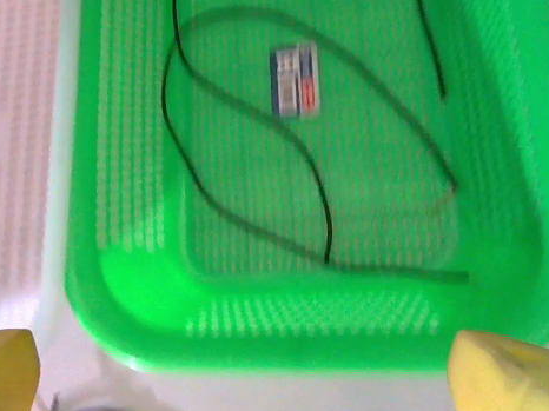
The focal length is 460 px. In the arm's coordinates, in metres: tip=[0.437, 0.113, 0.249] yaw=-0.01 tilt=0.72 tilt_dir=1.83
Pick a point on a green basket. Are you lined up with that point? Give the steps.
Green basket: pixel (98, 283)
Spot straight below the gripper: (308, 315)
Offset right in the image ≈ -0.113 m
Offset up in the image ≈ 0.016 m
Image right, in the arm's axes = (cos(yaw), sin(yaw)) = (cos(-0.01), sin(-0.01)) = (1.000, -0.010)
Image up, in the arm's axes = (-sin(yaw), cos(yaw)) = (0.010, 1.000)
Move = offset right * image right + offset up * image up = -0.113 * (1.000, -0.010) + 0.016 * (0.010, 1.000) = (-0.113, 0.017) m
Goal = tip + move = (0.437, 0.113) + (-0.113, 0.017) = (0.324, 0.130) m
Distance to move = sqrt((-0.113)^2 + 0.017^2) = 0.114 m
Lined up (within 0.02 m)? 0.114 >= 0.02, so no
